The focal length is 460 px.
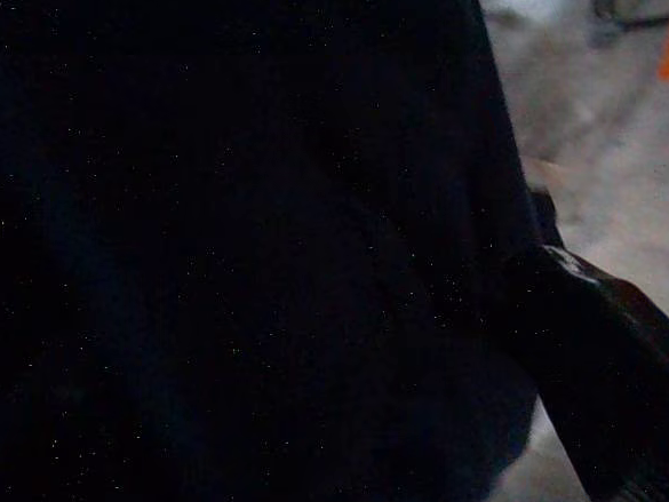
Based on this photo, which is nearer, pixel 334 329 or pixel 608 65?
pixel 334 329

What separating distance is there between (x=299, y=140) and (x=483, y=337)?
54 millimetres

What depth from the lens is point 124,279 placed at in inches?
2.65

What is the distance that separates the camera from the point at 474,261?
0.320 ft

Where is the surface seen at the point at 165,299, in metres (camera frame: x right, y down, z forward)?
(-0.025, 0.007, 0.069)

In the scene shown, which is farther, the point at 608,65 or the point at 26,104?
the point at 608,65

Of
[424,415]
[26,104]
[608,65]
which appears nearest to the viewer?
[26,104]

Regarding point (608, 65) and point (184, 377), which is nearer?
point (184, 377)

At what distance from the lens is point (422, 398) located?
86 millimetres

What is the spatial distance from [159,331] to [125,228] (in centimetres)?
1.6

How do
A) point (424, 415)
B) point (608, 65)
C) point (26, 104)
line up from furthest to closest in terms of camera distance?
point (608, 65)
point (424, 415)
point (26, 104)

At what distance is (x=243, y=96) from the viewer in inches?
3.05

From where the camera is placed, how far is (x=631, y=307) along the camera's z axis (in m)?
0.067

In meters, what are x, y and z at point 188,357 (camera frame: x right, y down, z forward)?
(-0.022, 0.016, 0.069)

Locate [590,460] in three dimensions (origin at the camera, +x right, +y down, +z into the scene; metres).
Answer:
(0.038, 0.031, 0.069)

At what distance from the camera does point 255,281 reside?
0.075 m

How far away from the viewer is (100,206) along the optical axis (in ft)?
0.218

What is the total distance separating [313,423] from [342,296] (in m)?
0.022

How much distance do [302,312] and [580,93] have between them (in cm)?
106.3

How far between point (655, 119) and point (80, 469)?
1042 millimetres

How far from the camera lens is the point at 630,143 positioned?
84.6cm

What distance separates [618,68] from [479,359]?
3.562 ft

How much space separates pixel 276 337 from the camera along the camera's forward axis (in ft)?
0.246
